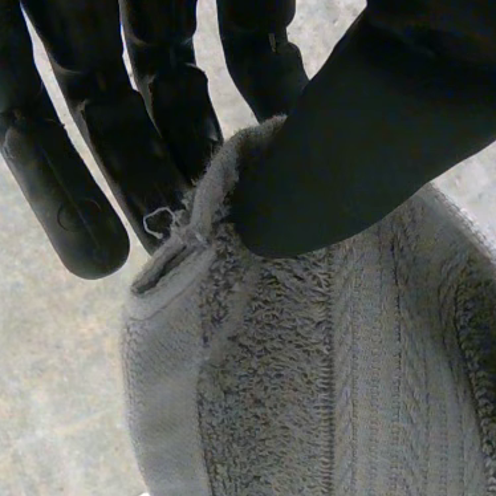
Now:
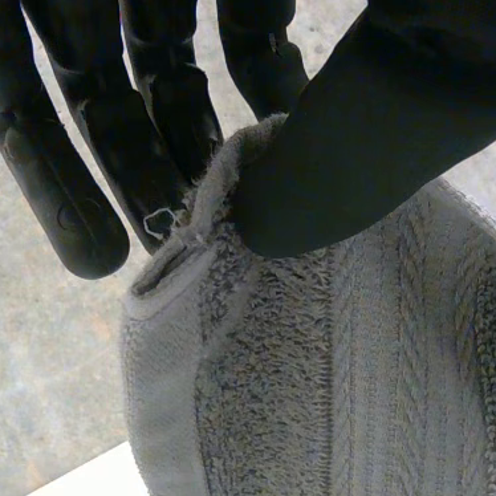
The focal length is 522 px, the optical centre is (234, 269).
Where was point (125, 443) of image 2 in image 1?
[146, 493]
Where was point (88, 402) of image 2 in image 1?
[108, 451]
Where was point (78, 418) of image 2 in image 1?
[98, 467]
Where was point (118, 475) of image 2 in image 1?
out of view
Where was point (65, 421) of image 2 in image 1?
[85, 470]
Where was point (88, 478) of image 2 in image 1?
out of view
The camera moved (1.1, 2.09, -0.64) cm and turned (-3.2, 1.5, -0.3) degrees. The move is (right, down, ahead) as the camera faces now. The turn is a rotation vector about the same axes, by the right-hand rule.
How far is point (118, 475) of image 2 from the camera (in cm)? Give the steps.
Match in image 1: out of view, so can't triangulate
Depth by eye: about 60.4 cm
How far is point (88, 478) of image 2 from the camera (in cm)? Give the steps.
Match in image 1: out of view, so can't triangulate
Depth by eye: about 63.8 cm
